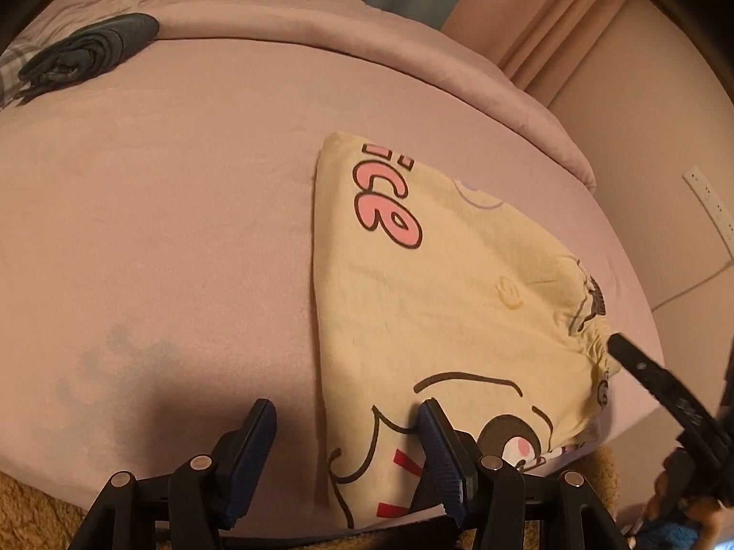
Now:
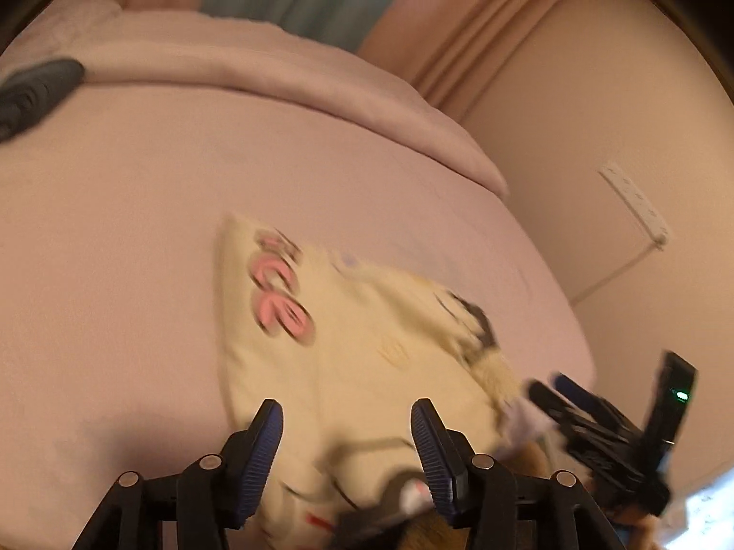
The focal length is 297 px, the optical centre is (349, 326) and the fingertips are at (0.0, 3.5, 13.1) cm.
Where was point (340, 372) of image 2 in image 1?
[445, 296]
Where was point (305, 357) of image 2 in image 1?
[409, 269]
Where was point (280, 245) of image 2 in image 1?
[392, 157]
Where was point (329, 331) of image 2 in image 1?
[438, 249]
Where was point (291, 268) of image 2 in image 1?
[403, 178]
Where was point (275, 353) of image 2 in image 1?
[373, 258]
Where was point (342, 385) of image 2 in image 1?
[445, 311]
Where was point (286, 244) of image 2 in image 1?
[399, 157]
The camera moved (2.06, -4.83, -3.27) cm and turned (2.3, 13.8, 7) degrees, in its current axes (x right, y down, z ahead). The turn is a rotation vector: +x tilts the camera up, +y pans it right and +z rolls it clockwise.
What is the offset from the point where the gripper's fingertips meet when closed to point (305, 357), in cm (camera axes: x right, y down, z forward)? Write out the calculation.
Match in image 1: (409, 269)
Lens distortion: small
With the camera's turn undone = (409, 269) rotated by (-2.3, -13.8, -7) degrees = (330, 280)
Disparity in y = 280 - 357 = -77 px
Pixels from centre = 280 - 326 = -46 px
Depth = (focal length * move down - pixels from centre * move ahead) / disparity = (297 * (-4.83) - (-46) * (-3.27)) / (-77) = (-1434.51 - 150.42) / (-77) = -1584.93 / (-77) = 20.6 cm
Right of the camera = (x - centre x) * depth / focal length = (305 - 349) * 20.6 / 297 = -3.1 cm
Down from the camera = (y - centre y) * depth / focal length = (357 - 326) * 20.6 / 297 = 2.2 cm
From the fingertips = (right, down, depth) - fingertips = (-3.1, 2.2, 20.6) - (0.0, 3.5, 13.1) = (-3.1, -1.3, 7.5) cm
Between the fingers? no
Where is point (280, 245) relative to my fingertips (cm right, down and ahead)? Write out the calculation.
Match in image 1: (392, 157)
Lens distortion: too large to triangulate
Estimated depth ≈ 22.8 cm
Right of the camera ≈ -5.5 cm
Down from the camera ≈ -6.6 cm
From the fingertips = (right, down, depth) - fingertips = (-5.5, -6.6, 22.8) - (0.0, 3.5, 13.1) = (-5.5, -10.1, 9.7) cm
Between the fingers? no
